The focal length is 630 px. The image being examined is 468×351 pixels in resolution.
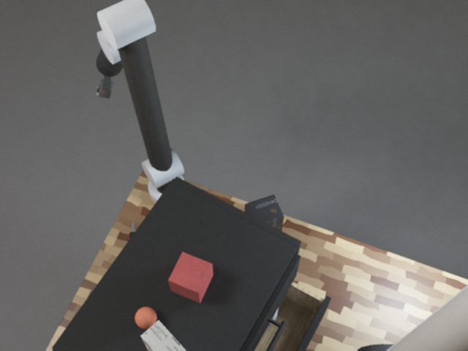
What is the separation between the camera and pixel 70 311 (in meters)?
1.44

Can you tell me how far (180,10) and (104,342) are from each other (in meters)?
2.08

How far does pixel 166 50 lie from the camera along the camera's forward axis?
280.2 centimetres

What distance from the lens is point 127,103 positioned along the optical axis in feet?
8.74

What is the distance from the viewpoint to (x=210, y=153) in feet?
8.33

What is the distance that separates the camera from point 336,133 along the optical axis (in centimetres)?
258.6

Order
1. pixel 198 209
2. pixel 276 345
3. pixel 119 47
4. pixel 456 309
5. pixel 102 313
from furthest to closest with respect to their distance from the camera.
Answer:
pixel 276 345
pixel 198 209
pixel 102 313
pixel 119 47
pixel 456 309

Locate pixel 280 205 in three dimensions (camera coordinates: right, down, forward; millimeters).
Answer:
(180, 115, 2426)

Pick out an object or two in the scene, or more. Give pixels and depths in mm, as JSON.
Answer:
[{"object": "cube", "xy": [191, 277], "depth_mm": 1129}]

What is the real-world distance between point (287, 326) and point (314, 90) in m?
1.48

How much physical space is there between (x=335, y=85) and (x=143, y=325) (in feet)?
5.97

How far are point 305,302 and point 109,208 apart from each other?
1.22m

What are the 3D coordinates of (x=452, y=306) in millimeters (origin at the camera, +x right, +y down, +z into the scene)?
(297, 179, 854)

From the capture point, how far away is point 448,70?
274.2 centimetres

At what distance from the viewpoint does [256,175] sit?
249.1 cm

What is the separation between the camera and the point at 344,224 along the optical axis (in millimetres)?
2385

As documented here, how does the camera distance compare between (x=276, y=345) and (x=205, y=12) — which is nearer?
(x=276, y=345)

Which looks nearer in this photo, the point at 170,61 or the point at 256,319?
the point at 256,319
